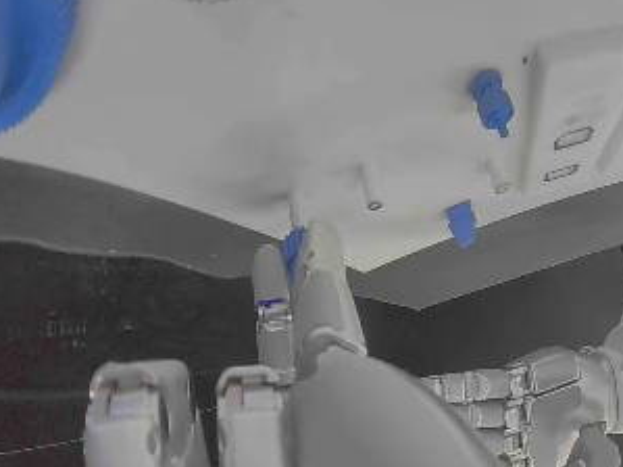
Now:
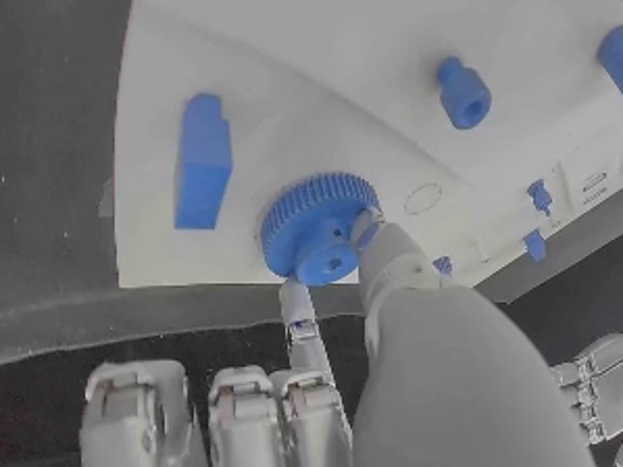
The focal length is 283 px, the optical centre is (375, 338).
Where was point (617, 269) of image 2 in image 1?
[537, 302]
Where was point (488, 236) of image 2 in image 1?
[406, 167]
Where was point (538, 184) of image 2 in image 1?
[507, 77]
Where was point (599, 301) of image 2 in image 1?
[513, 329]
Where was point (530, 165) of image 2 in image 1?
out of view
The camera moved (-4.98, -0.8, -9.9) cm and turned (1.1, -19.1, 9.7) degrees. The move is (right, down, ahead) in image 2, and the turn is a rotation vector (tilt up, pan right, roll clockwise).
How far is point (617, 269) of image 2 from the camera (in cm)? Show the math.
In image 1: (537, 302)
Lens distortion: too large to triangulate
Depth by eye ≈ 71.7 cm
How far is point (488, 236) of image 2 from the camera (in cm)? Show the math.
In image 1: (406, 167)
Lens distortion: too large to triangulate
Depth by eye ≈ 24.0 cm
